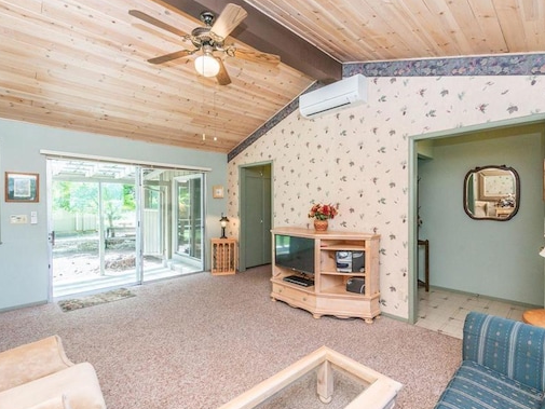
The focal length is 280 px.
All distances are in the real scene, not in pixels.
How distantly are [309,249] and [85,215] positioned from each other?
12.6 feet

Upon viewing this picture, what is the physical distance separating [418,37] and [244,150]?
3.56 meters

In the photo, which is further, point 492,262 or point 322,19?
point 492,262

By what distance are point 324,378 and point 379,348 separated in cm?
98

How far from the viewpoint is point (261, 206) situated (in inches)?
240

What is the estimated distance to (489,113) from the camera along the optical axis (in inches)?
107

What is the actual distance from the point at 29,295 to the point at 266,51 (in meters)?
4.37

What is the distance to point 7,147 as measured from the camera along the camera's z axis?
3.66 meters

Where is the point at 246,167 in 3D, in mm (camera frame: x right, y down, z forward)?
(-522, -738, 5656)

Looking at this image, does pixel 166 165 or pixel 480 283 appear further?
pixel 166 165

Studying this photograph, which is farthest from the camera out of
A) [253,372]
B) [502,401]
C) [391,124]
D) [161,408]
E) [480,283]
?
[480,283]

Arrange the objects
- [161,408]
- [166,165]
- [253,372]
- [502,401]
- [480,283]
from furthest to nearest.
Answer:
[166,165]
[480,283]
[253,372]
[161,408]
[502,401]

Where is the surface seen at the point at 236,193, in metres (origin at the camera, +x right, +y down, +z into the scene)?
(-0.73, -0.22, 5.76)

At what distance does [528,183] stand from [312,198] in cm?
284

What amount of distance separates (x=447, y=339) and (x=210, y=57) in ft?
11.3

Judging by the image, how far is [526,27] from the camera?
6.70 feet

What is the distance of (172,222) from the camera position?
18.9ft

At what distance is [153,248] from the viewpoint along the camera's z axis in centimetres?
560

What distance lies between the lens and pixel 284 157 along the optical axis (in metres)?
4.74

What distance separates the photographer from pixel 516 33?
7.11 ft

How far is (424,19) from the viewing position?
2196 mm

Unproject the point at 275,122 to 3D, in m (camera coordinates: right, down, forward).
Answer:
(0.06, -1.42, 4.88)
